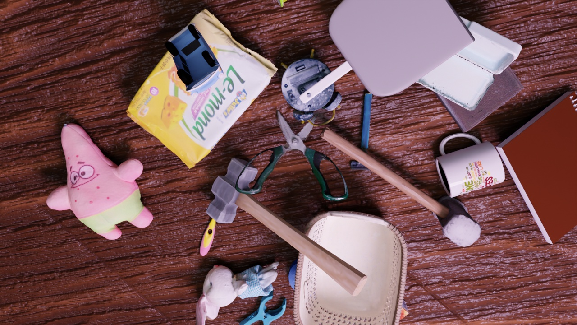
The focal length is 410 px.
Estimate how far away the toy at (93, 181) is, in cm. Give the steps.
Edge pixels: (64, 124), (148, 225)
Physical size: about 24.6 cm
Size in the image = sqrt((148 - 64)^2 + (225 - 124)^2) = 131 px
Depth = focal length * physical size / size in the image = 410 * 24.6 / 131 = 77.0 cm
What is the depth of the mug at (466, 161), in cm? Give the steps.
Edge pixels: (437, 173), (499, 155)
Physical size: about 11.3 cm
Size in the image = sqrt((499 - 437)^2 + (173 - 155)^2) = 65 px
Depth = focal length * physical size / size in the image = 410 * 11.3 / 65 = 71.3 cm
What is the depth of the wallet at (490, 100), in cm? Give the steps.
Edge pixels: (449, 114), (512, 70)
Physical size: about 12.9 cm
Size in the image = sqrt((512 - 449)^2 + (114 - 70)^2) = 77 px
Depth = focal length * physical size / size in the image = 410 * 12.9 / 77 = 68.7 cm
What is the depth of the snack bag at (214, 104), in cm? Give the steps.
Edge pixels: (238, 42), (158, 139)
Physical size: about 21.8 cm
Size in the image = sqrt((238 - 158)^2 + (139 - 42)^2) = 126 px
Depth = focal length * physical size / size in the image = 410 * 21.8 / 126 = 70.9 cm
